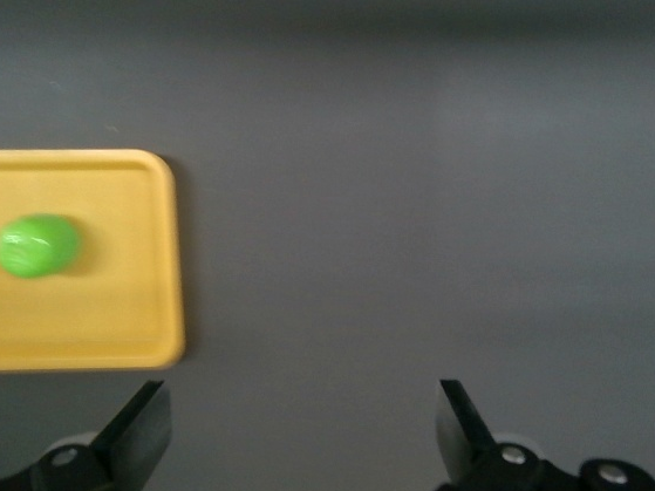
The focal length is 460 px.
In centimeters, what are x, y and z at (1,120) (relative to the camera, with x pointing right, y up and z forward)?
(-38.4, 14.8, 52.3)

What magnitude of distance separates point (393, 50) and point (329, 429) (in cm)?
49.2

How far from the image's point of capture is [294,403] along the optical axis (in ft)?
1.988

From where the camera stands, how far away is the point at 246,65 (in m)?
0.526

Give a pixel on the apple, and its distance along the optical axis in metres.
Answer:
(36, 246), 0.482 metres

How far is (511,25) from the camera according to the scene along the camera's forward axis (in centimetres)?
53.5

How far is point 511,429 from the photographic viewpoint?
2.071ft

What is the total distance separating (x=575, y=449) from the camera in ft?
2.108

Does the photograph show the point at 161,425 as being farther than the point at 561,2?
No

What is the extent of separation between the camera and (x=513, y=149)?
22.09 inches

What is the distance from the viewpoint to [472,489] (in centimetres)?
9.2

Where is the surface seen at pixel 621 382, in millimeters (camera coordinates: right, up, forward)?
(406, -189, 628)

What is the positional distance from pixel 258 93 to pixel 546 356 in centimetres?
50.9

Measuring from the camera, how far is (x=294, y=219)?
22.11 inches

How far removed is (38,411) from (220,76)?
49.1 cm

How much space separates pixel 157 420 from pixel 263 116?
44.8 cm

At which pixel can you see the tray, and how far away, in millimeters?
(123, 318), 571 millimeters

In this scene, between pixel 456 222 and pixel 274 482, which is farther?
pixel 274 482

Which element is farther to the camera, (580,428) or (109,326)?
(580,428)
